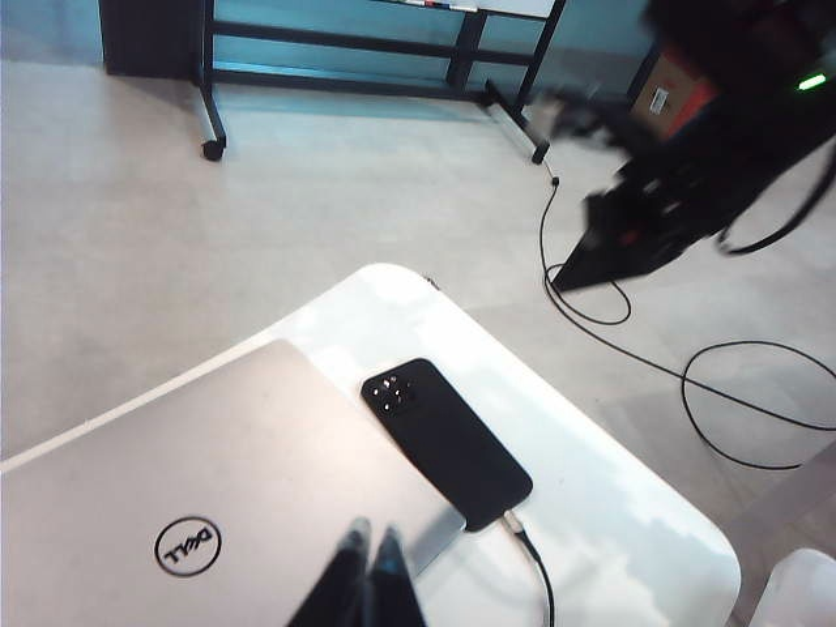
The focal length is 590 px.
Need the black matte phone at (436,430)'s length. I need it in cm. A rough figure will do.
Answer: Best guess, 16 centimetres.
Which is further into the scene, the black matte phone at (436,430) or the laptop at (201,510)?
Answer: The black matte phone, I'd say.
